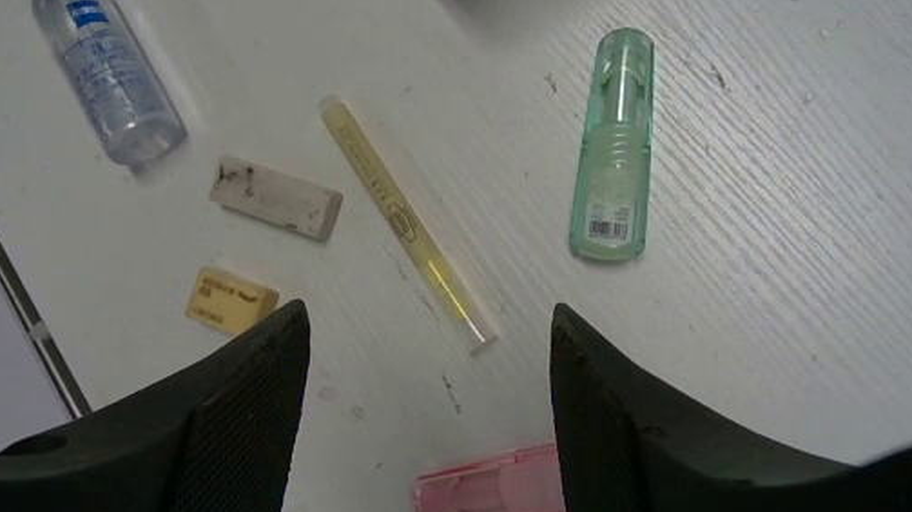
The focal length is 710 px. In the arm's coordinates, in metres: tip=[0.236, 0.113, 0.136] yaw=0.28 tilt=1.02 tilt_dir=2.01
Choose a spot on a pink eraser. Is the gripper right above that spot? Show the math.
Pink eraser: at (515, 485)
Spot straight below the gripper: (525, 321)
Gap right in the image ≈ -0.001 m
Gap up in the image ≈ -0.059 m
Image right, in the arm's axes = (cos(yaw), sin(yaw)) = (cos(0.28), sin(0.28)) = (0.961, 0.276)
Image up, in the arm's axes = (-sin(yaw), cos(yaw)) = (-0.276, 0.961)
Move = gap right * image right + gap up * image up = -0.001 * (0.961, 0.276) + (-0.059) * (-0.276, 0.961) = (0.015, -0.057) m
Target = tip + move = (0.236, 0.113) + (0.015, -0.057) = (0.251, 0.056) m
Length of the move = sqrt(0.015^2 + (-0.057)^2) = 0.059 m
Lined up (within 0.02 m)? 0.059 >= 0.02, so no
